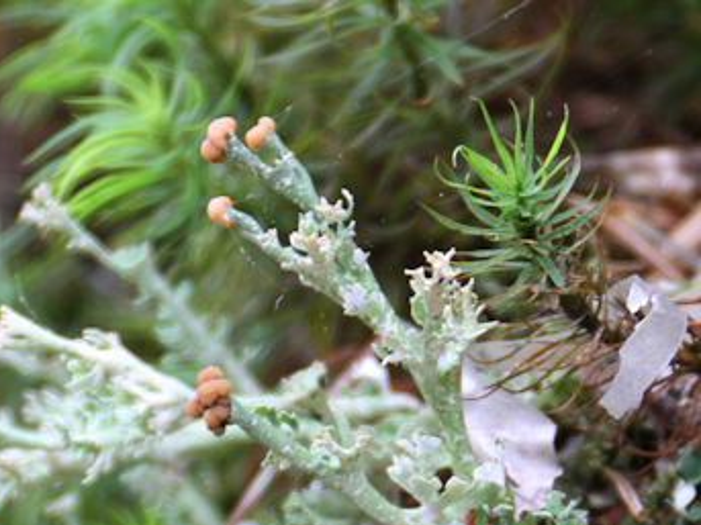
<question>Give me the depth of the white papery leaf fragment at (x=509, y=438).</question>
<answer>Around 9.7 cm</answer>
<question>What distance separates the pale green lichen podetium at (x=397, y=336) from the camera?</question>
<answer>Around 9.2 cm</answer>
<question>Any idea how far the white papery leaf fragment at (x=509, y=438) is from the branched lichen stalk at (x=139, y=280)?</question>
<answer>Around 3.3 cm</answer>
<question>What distance separates the branched lichen stalk at (x=139, y=280) from the camera?</question>
<answer>Around 11.5 cm</answer>
